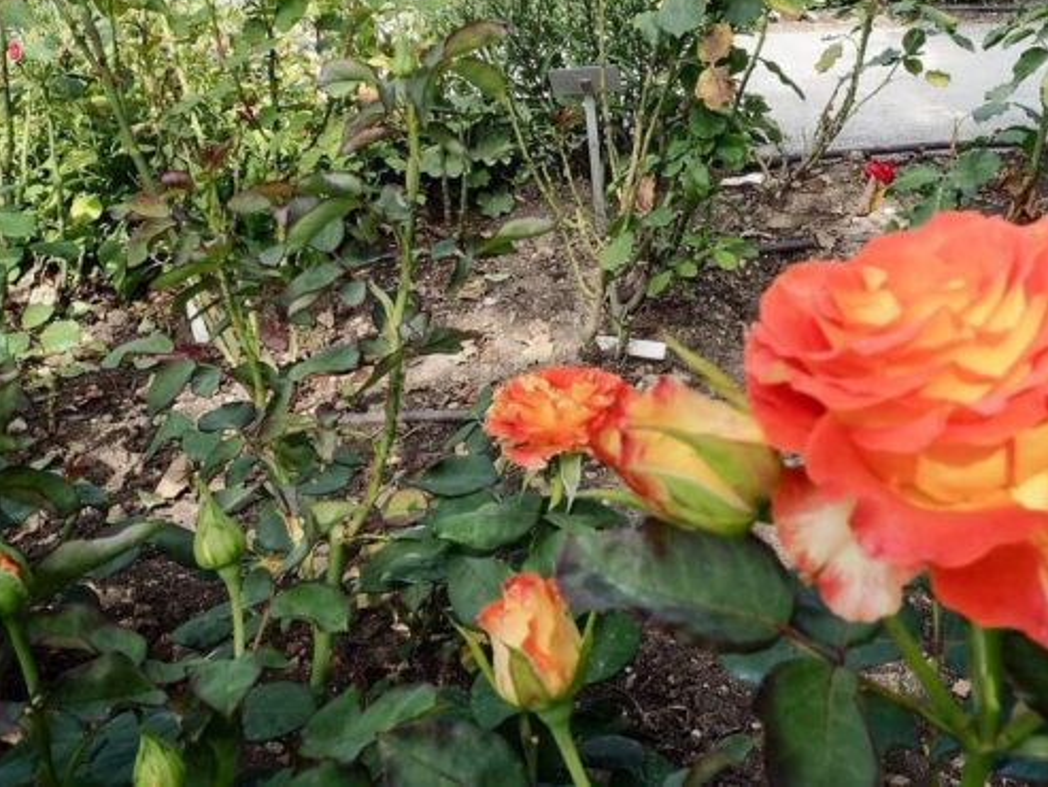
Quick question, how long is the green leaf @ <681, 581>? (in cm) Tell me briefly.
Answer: 5.5 centimeters.
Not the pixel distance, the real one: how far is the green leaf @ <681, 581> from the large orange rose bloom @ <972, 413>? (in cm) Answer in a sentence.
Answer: It's about 8.5 centimeters.
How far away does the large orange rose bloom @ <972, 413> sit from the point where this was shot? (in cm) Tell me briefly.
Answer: About 38.5 centimeters from the camera.
